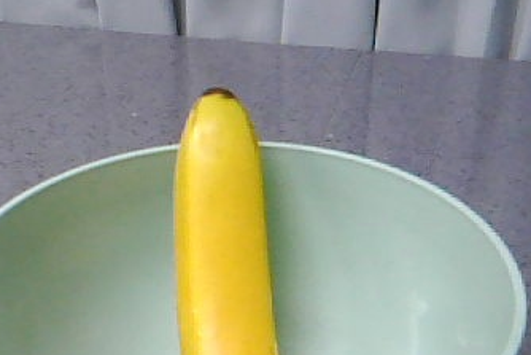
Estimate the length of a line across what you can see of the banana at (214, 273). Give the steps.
Real size ~ 3.8 cm
Opposite edges: (177, 277), (269, 268)
Size in the image = sqrt((269 - 177)**2 + (277 - 268)**2) = 92 px
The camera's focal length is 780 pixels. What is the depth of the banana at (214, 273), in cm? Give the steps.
Depth = focal length * real size / size in the image = 780 * 3.8 / 92 = 32.2 cm
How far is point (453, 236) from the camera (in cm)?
30.9
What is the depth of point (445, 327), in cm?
30.8
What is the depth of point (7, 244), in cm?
31.3
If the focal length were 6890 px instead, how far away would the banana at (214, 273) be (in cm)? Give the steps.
Depth = focal length * real size / size in the image = 6890 * 3.8 / 92 = 284.6 cm
